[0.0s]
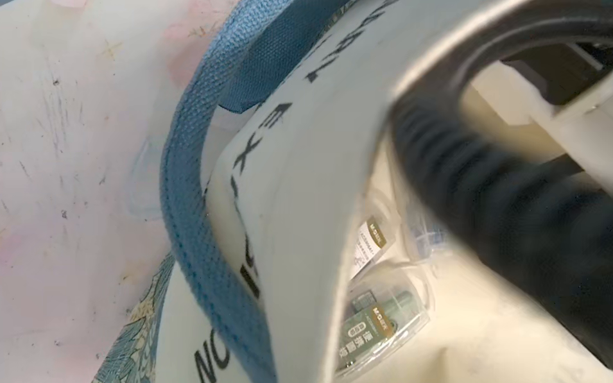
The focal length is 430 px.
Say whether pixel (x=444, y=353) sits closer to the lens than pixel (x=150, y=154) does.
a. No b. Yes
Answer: b.
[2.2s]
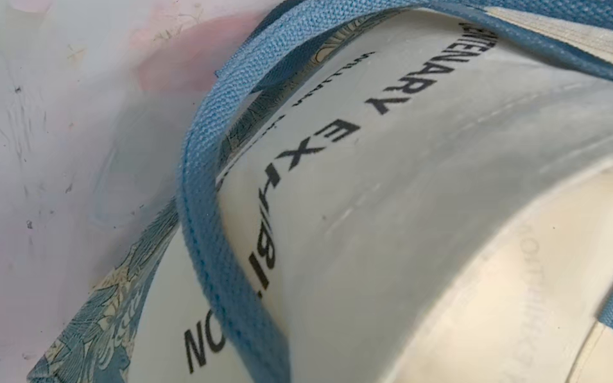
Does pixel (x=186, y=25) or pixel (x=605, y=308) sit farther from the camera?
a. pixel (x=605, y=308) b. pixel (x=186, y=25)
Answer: b.
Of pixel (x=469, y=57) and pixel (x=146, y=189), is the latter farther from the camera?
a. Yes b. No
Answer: a.
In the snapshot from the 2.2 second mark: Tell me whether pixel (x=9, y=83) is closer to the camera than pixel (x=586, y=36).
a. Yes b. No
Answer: b.
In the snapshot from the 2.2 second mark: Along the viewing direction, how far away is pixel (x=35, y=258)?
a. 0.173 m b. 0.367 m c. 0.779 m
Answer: b.
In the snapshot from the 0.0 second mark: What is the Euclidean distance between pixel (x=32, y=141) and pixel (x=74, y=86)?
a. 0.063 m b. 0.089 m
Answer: a.
